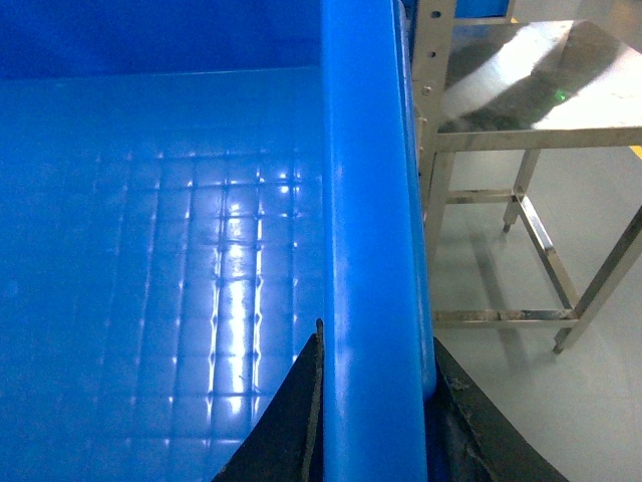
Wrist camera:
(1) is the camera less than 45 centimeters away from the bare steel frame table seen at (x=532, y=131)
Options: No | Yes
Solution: No
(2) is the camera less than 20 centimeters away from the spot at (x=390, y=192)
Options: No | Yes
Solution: Yes
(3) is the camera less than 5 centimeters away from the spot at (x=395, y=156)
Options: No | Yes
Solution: No
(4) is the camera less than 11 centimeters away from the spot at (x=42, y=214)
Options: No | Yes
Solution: No
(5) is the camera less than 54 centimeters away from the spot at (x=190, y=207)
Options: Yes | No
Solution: Yes
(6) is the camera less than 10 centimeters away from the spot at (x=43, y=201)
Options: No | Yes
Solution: No
